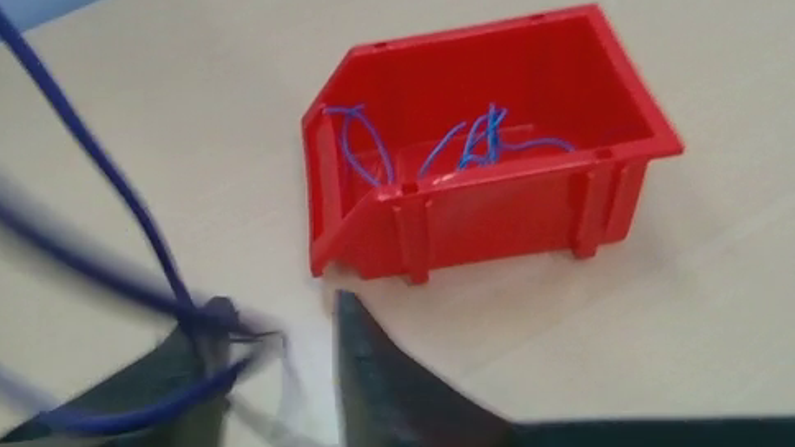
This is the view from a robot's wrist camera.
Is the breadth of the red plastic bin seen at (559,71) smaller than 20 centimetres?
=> yes
